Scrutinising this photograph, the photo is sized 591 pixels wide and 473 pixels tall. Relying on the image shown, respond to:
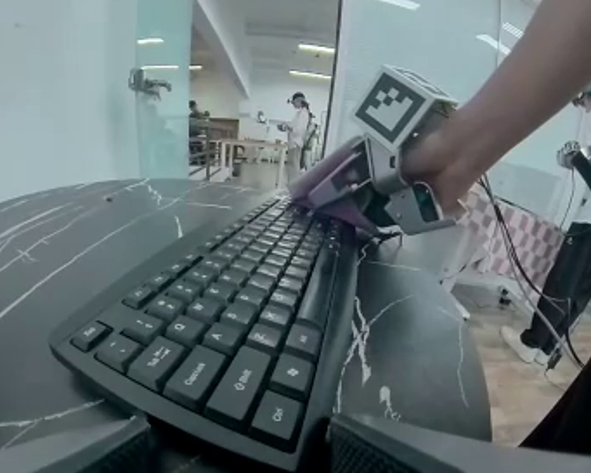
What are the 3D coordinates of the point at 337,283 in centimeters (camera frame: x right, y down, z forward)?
(3.1, 3.3, 18.8)

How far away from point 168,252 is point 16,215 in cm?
37.0

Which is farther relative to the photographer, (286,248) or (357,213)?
(357,213)

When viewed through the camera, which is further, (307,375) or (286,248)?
(286,248)

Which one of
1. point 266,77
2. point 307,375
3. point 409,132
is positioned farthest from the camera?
point 266,77

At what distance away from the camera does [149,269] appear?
15.3 centimetres

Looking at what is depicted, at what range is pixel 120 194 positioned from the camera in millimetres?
436

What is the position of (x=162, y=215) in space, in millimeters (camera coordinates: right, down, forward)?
(-186, -35, 342)

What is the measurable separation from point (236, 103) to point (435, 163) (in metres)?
4.734

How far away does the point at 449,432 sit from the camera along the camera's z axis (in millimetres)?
101

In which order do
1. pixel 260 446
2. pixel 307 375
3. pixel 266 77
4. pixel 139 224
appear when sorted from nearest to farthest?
pixel 260 446 → pixel 307 375 → pixel 139 224 → pixel 266 77

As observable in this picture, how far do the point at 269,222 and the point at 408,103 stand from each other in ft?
0.591

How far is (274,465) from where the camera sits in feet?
0.215

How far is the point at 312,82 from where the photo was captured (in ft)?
14.078

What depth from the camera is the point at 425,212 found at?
270 mm

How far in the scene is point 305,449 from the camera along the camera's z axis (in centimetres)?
7.5

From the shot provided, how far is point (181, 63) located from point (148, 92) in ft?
2.132

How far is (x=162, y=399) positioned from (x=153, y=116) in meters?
1.067

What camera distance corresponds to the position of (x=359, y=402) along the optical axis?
0.111 m

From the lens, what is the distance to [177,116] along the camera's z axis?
1.262 metres

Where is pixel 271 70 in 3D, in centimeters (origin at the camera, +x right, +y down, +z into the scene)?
(-31.1, -280.8, 419.5)

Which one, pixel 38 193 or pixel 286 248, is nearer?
pixel 286 248

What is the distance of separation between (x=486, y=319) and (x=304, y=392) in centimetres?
213.3
